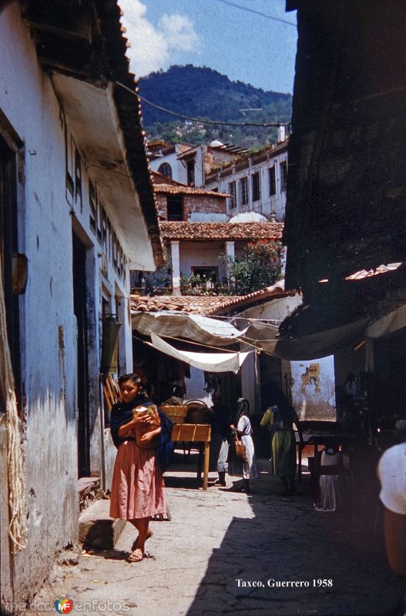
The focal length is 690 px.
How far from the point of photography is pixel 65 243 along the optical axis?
240 inches

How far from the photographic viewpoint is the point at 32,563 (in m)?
4.31

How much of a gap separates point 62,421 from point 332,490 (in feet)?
14.2

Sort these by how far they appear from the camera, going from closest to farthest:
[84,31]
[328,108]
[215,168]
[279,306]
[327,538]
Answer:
[328,108], [84,31], [327,538], [279,306], [215,168]

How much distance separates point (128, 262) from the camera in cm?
1368

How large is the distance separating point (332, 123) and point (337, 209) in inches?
57.3

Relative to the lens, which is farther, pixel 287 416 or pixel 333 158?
pixel 287 416

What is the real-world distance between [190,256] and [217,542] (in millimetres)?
27866

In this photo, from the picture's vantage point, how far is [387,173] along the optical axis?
5.07 metres

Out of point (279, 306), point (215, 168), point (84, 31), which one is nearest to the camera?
point (84, 31)

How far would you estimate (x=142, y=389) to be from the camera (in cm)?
659

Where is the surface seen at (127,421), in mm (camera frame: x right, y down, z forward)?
(-677, 1018, 6164)

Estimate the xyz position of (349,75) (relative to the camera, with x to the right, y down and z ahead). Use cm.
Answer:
(83, -132, 390)

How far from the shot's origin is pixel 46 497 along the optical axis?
4758 millimetres

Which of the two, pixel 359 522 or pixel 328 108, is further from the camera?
pixel 359 522

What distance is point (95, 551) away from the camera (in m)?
6.11

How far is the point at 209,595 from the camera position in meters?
4.84

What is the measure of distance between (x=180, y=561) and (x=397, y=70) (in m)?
4.23

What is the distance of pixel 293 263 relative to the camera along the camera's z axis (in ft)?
27.8

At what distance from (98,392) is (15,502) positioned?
163 inches

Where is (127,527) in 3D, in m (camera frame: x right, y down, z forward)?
(-0.82, 2.38, 7.46)

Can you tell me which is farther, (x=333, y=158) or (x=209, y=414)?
(x=209, y=414)

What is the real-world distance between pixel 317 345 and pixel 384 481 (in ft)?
21.0
